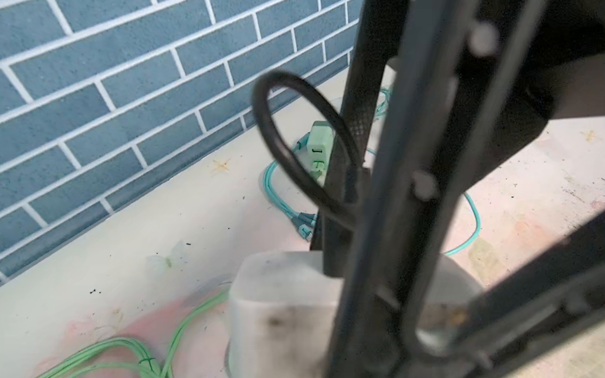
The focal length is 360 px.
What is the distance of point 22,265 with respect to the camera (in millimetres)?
467

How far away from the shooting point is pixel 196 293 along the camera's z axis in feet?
1.220

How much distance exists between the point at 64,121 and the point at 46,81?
4.1cm

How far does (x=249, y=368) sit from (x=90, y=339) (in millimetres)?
357

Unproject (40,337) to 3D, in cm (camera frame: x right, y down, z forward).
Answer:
(-24.2, 13.2, 37.0)

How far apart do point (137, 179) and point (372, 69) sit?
477mm

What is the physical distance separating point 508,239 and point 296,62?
42.3cm

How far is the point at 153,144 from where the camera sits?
511mm

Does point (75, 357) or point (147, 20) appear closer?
point (75, 357)

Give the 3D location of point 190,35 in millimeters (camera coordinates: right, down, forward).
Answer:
(-135, -177, 481)

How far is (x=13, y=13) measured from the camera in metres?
0.370

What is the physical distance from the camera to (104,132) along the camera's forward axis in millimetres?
464

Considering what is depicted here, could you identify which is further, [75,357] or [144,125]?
[144,125]

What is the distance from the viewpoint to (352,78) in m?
0.103

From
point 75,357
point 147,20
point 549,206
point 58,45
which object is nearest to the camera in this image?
point 75,357

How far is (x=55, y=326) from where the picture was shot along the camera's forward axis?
0.376 m

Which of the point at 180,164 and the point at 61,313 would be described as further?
the point at 180,164

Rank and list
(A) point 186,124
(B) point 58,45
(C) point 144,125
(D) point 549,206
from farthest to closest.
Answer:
(A) point 186,124, (C) point 144,125, (B) point 58,45, (D) point 549,206

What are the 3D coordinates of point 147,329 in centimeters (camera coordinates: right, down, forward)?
(-14.1, 12.3, 35.4)

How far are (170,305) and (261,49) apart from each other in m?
0.362

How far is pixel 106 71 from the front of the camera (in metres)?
0.439

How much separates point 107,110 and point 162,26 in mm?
111

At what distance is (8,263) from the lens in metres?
0.456
